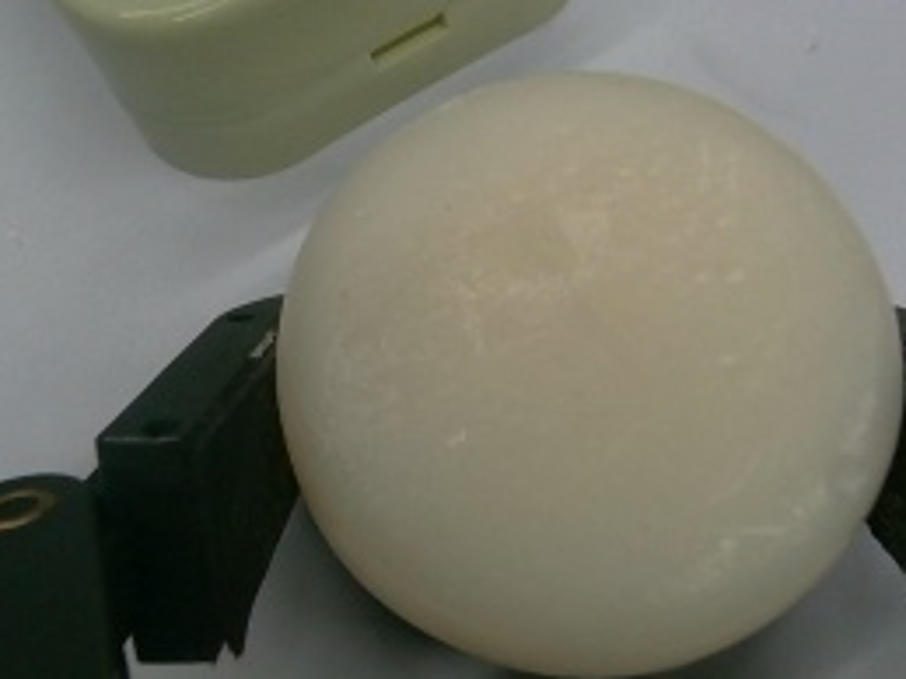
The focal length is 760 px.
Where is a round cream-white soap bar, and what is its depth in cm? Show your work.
Location: (589, 358)
Edge pixels: (281, 376), (900, 376)
Size in pixels = 900 − 281 = 619 px
Physical size ≈ 6.0 cm
Distance = focal length × physical size ÷ size in pixels = 760 × 6.0 ÷ 619 = 7.4 cm
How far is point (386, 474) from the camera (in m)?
0.068
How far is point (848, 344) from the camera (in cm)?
7.1
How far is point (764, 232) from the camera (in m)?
0.073
